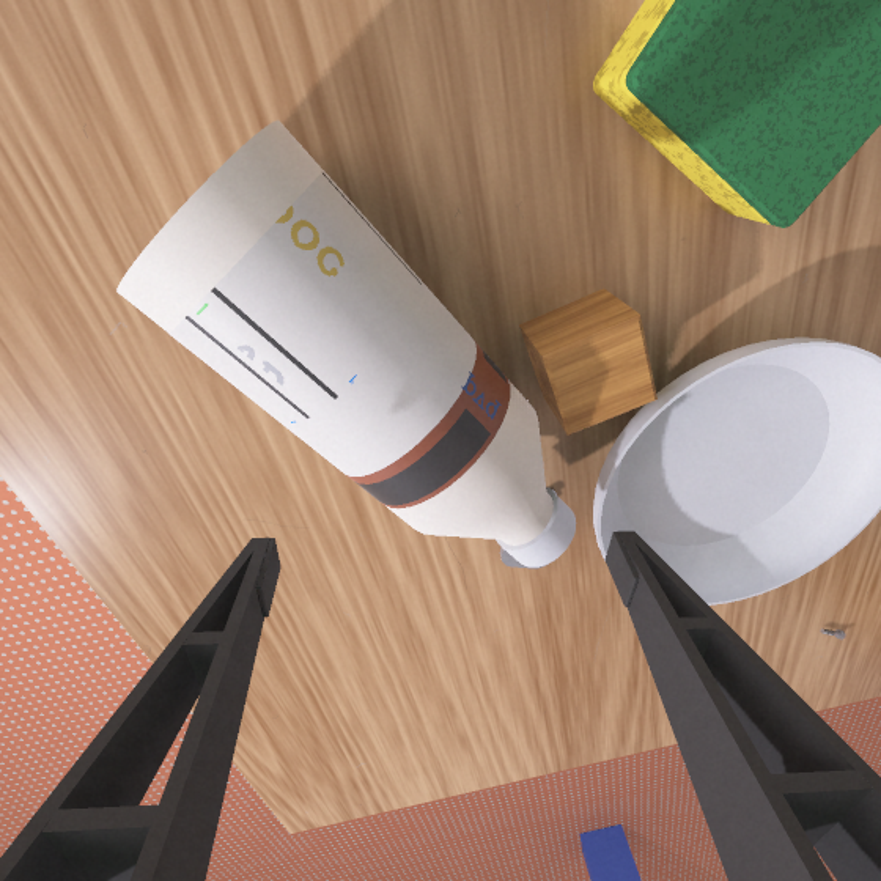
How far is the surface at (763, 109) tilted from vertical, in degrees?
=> 90°
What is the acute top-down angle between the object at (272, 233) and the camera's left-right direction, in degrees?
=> 49°
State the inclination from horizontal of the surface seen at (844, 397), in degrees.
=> 35°
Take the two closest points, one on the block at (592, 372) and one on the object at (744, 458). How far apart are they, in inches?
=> 0.4 inches
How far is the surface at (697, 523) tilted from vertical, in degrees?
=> 90°
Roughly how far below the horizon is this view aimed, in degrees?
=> 58°
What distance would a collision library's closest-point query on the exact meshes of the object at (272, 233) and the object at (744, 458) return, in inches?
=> 0.5 inches
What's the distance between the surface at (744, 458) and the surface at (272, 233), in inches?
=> 8.8 inches
